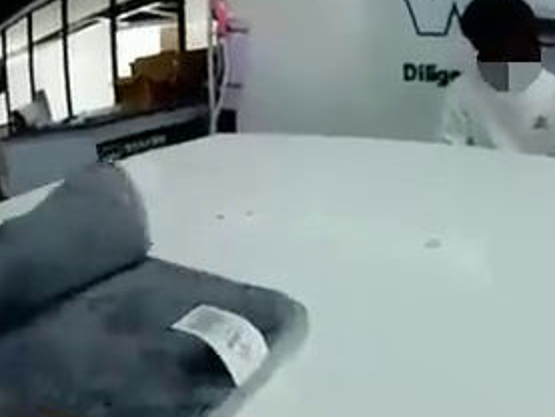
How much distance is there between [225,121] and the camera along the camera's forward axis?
2903 millimetres

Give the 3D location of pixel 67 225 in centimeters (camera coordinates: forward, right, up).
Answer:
(31.2, -17.0, -1.1)

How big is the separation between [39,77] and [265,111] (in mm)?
4045

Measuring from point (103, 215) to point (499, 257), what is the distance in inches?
13.36

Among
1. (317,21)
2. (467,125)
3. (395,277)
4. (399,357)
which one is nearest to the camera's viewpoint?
(399,357)

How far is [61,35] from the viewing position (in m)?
4.561

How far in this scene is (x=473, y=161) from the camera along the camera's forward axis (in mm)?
706

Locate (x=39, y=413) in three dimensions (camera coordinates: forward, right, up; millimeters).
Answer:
(179, -129, -104)

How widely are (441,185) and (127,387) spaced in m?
0.488

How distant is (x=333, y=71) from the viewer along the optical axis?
8.500 ft

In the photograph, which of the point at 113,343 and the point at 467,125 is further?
the point at 467,125

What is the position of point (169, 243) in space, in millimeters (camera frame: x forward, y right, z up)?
(411, -107, -34)

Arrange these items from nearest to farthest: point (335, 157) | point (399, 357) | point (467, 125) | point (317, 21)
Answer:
1. point (399, 357)
2. point (335, 157)
3. point (467, 125)
4. point (317, 21)

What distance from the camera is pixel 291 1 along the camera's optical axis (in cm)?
252.6

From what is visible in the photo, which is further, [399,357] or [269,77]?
[269,77]

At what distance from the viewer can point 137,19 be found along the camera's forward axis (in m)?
3.982

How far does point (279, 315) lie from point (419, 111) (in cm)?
247.3

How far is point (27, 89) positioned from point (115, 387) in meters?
6.338

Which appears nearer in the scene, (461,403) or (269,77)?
(461,403)

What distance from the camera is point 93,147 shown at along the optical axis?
2.158m

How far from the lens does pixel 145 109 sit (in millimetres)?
2715

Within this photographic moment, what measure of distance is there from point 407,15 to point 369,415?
2.625 meters

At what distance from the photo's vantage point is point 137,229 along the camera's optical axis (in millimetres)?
352
